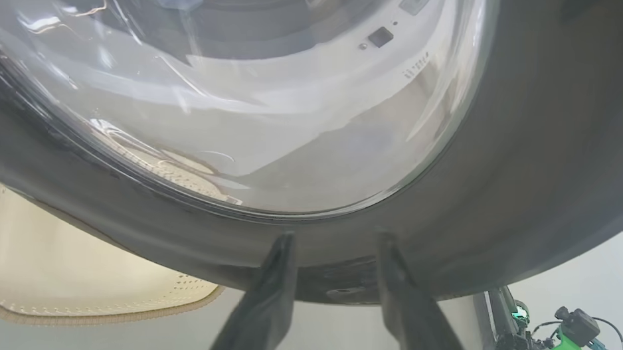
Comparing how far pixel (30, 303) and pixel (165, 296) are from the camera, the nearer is pixel (30, 303).
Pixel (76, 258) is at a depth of 49 cm.
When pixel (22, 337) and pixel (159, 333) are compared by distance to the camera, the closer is pixel (22, 337).
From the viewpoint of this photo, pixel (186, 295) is 55 cm away.
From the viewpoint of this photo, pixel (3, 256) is 40 cm away.
